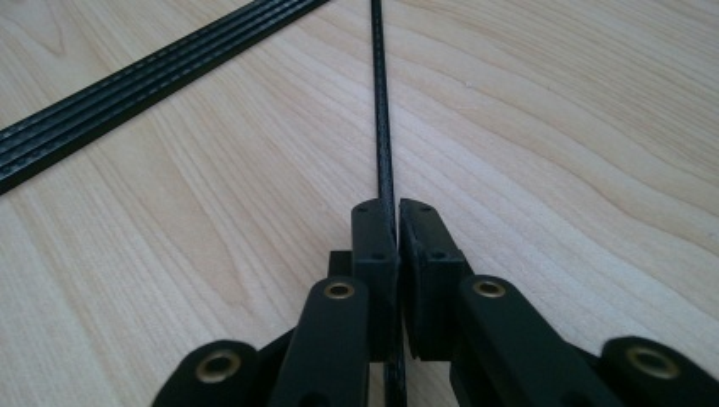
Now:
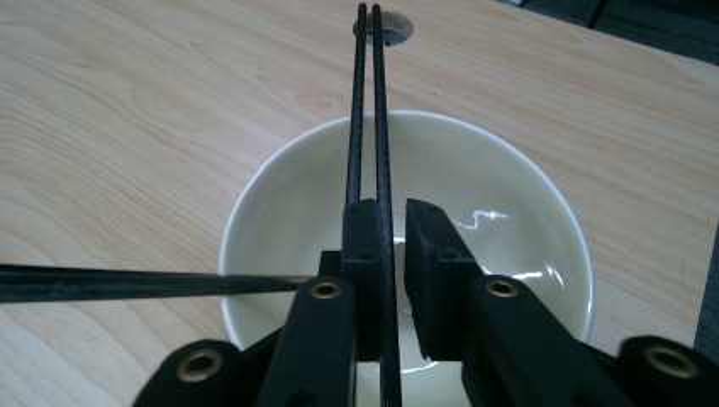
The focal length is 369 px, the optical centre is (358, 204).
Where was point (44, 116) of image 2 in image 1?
out of view
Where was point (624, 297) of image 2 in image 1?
out of view
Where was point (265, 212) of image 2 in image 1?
out of view
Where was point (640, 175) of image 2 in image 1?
out of view
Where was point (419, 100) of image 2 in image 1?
out of view
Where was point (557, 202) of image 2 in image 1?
out of view
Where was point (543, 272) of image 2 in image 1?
out of view
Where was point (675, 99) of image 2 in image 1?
out of view
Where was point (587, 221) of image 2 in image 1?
out of view
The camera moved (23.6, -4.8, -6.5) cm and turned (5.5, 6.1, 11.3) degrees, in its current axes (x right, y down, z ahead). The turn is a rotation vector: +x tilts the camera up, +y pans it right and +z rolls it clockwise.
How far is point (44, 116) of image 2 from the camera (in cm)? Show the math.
Same point in image 1: out of view, so can't triangulate
Depth: about 26.0 cm
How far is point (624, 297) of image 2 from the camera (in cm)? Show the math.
Same point in image 1: out of view, so can't triangulate
Depth: about 18.1 cm
